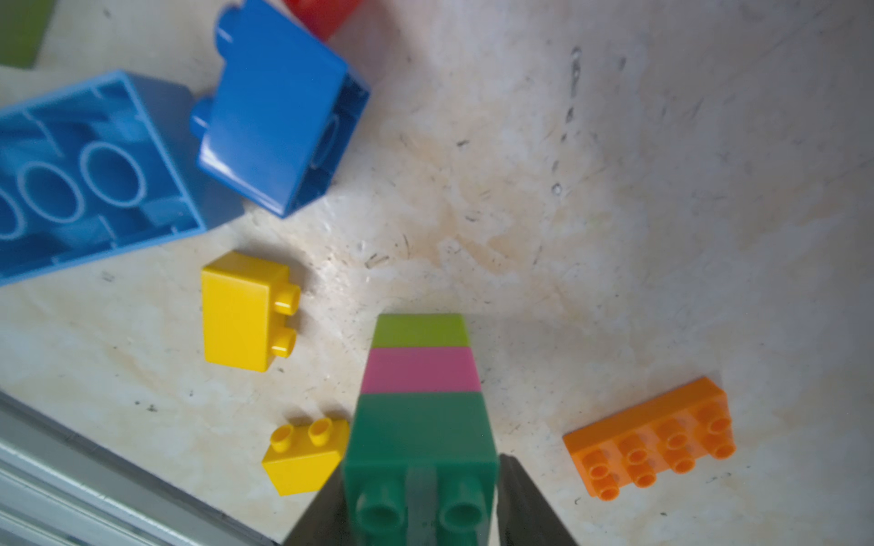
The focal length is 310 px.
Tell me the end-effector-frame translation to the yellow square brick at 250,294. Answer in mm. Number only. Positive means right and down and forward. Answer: -54, -46, 17
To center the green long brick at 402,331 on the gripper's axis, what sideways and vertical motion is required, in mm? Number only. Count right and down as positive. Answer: -10, -31
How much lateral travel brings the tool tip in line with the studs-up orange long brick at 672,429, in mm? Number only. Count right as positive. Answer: 95
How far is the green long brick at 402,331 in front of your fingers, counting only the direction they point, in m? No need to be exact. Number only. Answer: 0.02
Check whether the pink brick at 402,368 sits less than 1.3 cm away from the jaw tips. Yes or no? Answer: no
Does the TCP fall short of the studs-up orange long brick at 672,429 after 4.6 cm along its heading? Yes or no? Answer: no
